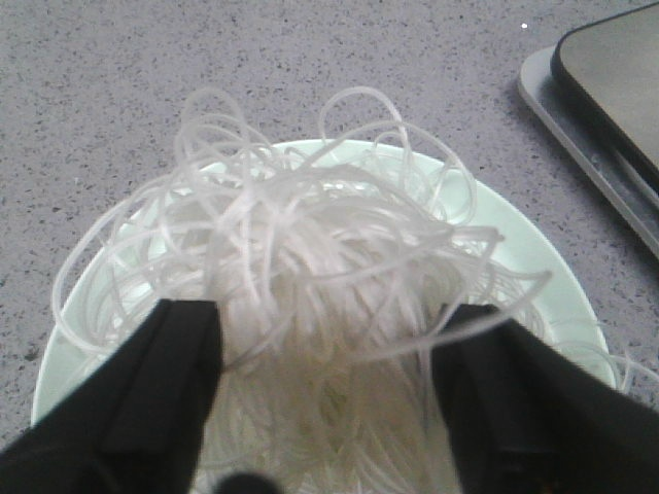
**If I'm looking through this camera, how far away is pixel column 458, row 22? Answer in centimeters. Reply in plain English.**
Pixel column 458, row 22 appears at a camera distance of 27.7cm.

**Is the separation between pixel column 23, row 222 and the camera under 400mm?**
yep

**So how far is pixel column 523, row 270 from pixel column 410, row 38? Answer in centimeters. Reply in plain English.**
Measured in 3D, the distance from pixel column 523, row 270 to pixel column 410, row 38 is 14.9cm.

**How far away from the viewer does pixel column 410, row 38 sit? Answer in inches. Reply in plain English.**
Along the camera's viewing axis, pixel column 410, row 38 is 10.7in out.

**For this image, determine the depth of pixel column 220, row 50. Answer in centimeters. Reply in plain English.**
Along the camera's viewing axis, pixel column 220, row 50 is 27.1cm out.

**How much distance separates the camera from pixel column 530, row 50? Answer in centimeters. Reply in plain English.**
The z-distance from the camera to pixel column 530, row 50 is 26.2cm.

